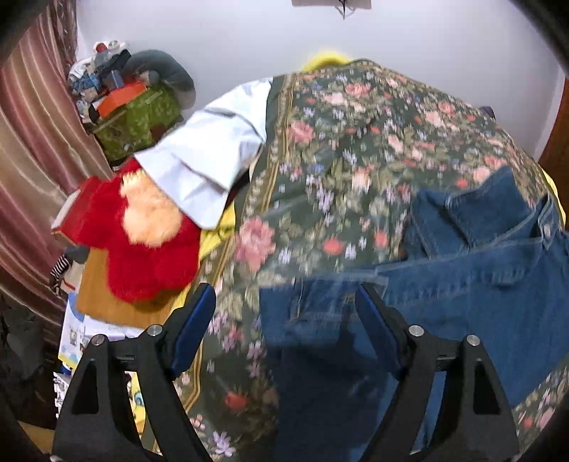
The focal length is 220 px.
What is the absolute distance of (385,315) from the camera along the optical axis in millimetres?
80

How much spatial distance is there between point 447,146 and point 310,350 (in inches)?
16.88

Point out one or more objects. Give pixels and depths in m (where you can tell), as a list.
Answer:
- red plush toy (142,235): 0.274 m
- green bag (139,117): 0.876 m
- striped curtain (32,142)
- blue denim garment (462,284): 0.170 m
- white shirt (210,149): 0.367 m
- floral bedspread (349,142): 0.356 m

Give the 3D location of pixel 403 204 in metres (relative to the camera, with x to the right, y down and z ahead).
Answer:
(0.154, -0.031, 0.255)

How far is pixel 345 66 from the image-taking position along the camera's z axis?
46.0 cm

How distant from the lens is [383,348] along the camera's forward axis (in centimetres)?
7.2

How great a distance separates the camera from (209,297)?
100 mm

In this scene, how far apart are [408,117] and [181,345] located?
0.545 metres

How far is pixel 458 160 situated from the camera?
0.265 m

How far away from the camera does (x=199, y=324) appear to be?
85 millimetres

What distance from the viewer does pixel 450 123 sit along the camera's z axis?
1.254 ft

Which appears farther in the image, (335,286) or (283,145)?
(283,145)

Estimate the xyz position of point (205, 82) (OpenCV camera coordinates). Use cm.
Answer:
(-51.7, -93.5, 110.5)

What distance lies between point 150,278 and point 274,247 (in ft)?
0.630

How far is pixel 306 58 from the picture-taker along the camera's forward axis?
962mm

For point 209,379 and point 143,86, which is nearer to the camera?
point 209,379

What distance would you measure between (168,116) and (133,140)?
288mm

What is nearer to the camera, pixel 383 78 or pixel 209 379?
pixel 209 379
